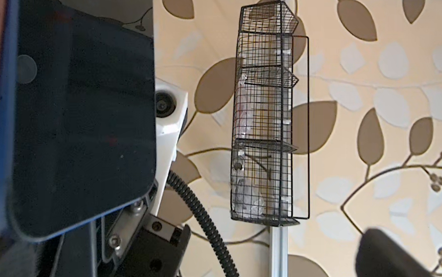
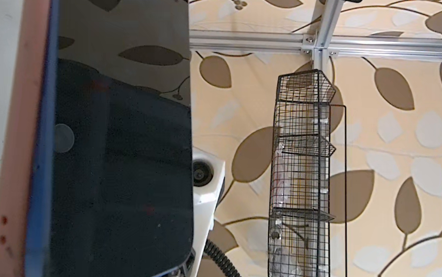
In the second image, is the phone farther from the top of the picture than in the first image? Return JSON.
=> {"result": "yes"}
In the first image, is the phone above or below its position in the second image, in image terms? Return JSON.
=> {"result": "above"}
